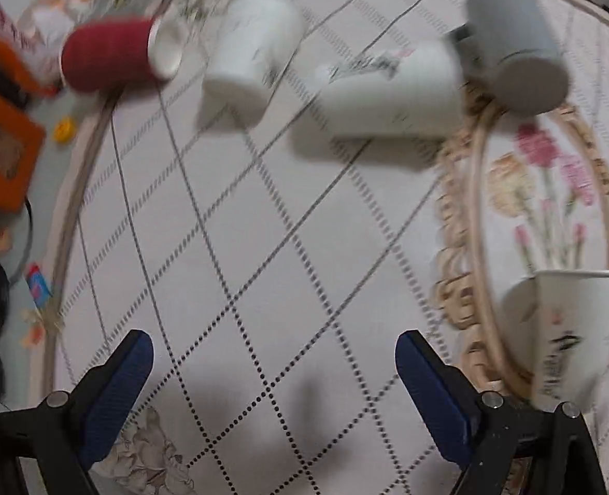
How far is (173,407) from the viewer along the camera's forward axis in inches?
7.79

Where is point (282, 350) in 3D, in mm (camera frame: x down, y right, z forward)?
(68, -14, 201)

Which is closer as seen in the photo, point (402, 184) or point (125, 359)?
point (125, 359)

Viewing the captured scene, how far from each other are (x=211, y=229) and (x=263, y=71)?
12.3 centimetres

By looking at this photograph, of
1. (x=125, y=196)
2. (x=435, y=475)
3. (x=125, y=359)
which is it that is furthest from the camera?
(x=125, y=196)

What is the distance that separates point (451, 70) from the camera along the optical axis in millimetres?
157

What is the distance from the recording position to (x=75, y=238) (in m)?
0.239

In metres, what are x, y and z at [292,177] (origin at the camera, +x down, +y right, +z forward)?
(-0.051, -0.008, 0.227)

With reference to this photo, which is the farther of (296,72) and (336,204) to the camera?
(296,72)

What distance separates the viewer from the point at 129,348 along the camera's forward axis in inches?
3.50

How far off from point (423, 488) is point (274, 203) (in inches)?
9.29

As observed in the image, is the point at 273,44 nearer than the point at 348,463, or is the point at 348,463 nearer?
the point at 348,463

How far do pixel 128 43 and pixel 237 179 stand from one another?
0.555 feet

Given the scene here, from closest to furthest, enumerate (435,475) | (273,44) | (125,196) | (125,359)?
1. (125,359)
2. (435,475)
3. (273,44)
4. (125,196)

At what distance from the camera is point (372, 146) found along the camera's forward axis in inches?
8.89

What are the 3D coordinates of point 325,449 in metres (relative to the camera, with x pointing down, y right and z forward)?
(0.135, 0.017, 0.183)

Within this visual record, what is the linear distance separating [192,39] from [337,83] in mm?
212

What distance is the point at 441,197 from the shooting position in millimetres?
212

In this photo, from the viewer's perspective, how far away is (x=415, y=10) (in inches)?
10.08

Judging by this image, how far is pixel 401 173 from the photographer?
0.718ft

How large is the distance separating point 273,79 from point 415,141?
11.6 centimetres

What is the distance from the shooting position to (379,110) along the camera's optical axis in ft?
0.600

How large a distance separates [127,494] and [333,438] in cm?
19.1
